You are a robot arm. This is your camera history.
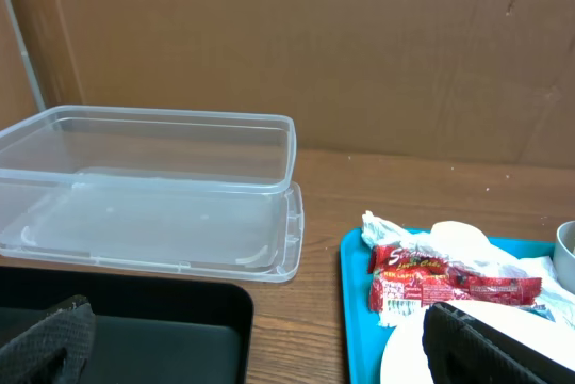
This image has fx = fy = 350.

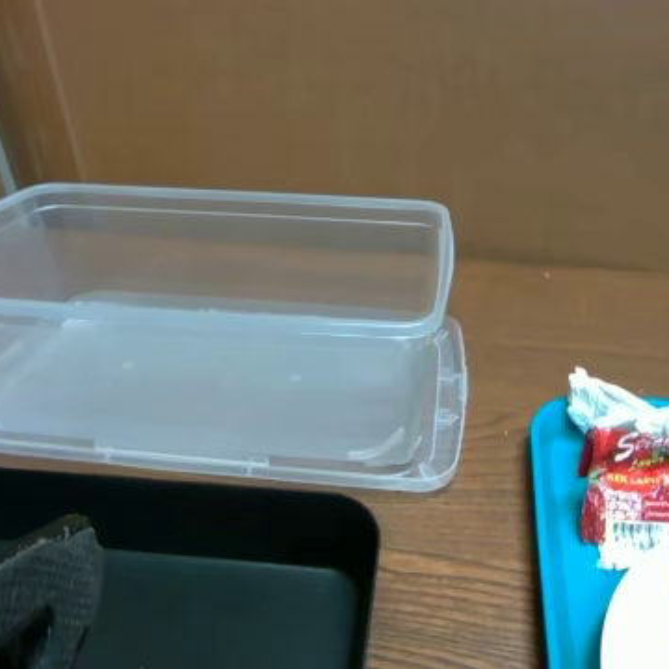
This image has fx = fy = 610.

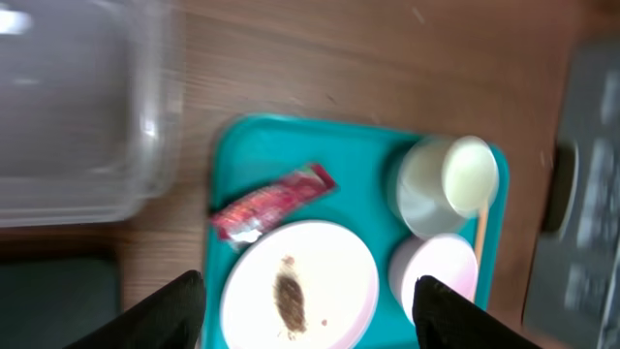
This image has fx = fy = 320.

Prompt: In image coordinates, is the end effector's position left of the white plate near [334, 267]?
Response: Yes

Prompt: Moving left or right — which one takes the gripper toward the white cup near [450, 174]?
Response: Right

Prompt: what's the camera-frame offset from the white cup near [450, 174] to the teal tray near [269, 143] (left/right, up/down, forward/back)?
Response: 19 centimeters left; 3 centimeters up; 2 centimeters forward

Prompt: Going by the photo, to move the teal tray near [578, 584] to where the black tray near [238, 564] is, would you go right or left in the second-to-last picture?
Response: Left

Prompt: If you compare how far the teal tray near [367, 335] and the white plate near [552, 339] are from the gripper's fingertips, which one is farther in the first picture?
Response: The white plate

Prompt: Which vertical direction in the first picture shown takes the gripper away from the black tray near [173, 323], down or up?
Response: Up

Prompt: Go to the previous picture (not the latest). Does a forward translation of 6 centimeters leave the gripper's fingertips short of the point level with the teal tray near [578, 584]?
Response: Yes

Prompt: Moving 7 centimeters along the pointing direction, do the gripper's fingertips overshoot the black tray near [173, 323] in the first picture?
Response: No

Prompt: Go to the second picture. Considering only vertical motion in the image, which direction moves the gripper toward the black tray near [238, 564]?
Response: Down

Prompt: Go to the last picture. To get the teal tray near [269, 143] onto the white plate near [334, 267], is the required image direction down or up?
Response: Down

